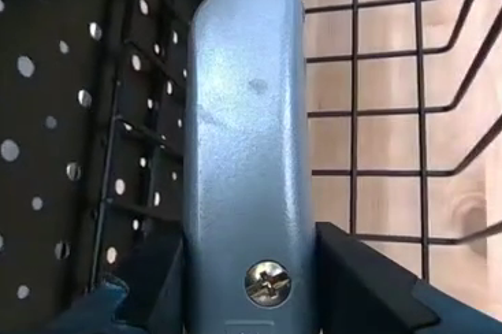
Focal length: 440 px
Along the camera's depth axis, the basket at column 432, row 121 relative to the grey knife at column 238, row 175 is farther.
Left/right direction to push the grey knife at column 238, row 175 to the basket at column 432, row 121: right.
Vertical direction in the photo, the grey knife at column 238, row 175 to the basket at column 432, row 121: up.
